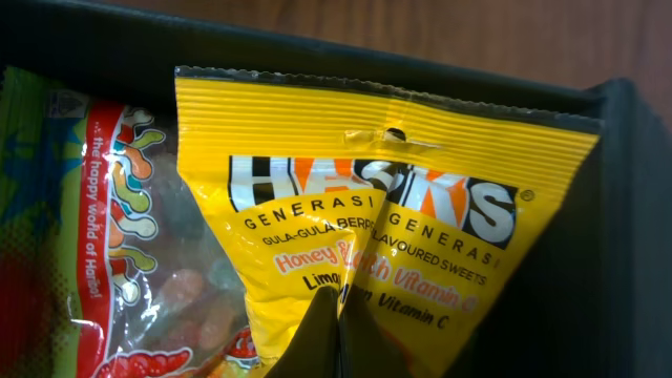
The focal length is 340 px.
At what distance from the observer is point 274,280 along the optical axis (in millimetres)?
91

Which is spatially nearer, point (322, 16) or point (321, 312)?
point (321, 312)

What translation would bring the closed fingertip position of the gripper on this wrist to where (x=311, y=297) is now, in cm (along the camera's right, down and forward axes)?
(-0.6, -0.5, -0.3)

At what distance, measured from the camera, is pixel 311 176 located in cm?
8.4

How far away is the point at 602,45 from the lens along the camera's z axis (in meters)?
0.202

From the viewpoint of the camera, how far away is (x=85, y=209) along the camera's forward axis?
0.116 m

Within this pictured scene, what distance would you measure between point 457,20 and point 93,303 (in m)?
0.208

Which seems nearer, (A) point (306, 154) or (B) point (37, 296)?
(A) point (306, 154)

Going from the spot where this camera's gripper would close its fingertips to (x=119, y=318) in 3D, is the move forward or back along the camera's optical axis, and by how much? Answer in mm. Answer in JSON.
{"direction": "forward", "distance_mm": 23}

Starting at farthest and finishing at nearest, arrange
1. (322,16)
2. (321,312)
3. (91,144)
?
(322,16) > (91,144) > (321,312)

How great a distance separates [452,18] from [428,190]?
13.8 cm

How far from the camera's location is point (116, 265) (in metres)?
0.118

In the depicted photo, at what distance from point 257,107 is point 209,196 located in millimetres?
26

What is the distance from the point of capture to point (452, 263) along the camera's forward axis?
0.088m

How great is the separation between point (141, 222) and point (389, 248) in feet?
0.285

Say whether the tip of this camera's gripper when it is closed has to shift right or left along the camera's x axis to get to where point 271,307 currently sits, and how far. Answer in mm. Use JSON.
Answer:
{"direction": "left", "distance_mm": 17}

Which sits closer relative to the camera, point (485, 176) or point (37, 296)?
point (485, 176)

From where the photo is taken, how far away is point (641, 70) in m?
0.208

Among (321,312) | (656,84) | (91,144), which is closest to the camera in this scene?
(321,312)

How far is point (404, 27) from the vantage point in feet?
0.568

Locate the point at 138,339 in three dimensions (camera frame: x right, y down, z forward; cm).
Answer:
(-6.8, 5.3, 11.7)

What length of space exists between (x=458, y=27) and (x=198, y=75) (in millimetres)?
153

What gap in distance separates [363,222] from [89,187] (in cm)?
9.7

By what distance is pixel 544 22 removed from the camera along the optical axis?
194mm

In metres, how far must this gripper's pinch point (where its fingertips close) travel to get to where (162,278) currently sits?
0.065

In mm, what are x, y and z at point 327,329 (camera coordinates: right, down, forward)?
(-1, 30, 71)

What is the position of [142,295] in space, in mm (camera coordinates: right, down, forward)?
(-67, 38, 119)
